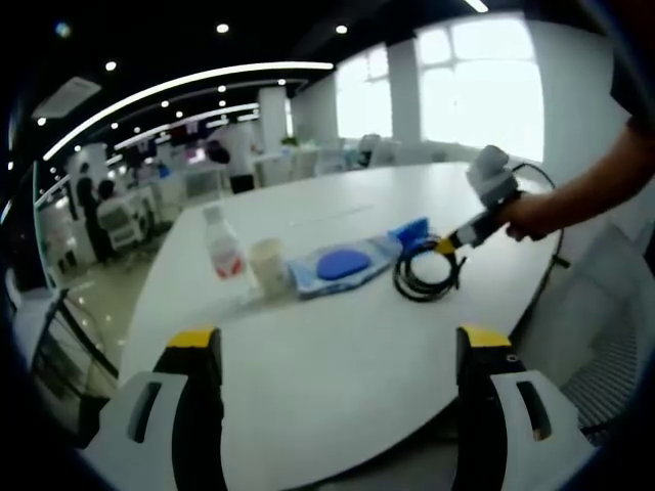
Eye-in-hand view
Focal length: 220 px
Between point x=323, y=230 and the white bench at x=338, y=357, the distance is fifteen inches.
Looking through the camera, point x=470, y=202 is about thirty inches away.
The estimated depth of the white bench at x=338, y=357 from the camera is ten inches.
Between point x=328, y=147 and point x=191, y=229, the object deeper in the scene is point x=328, y=147.
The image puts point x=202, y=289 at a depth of fifteen inches.
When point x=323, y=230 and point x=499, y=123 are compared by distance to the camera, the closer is point x=323, y=230.
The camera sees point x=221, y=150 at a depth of eighty-one inches.
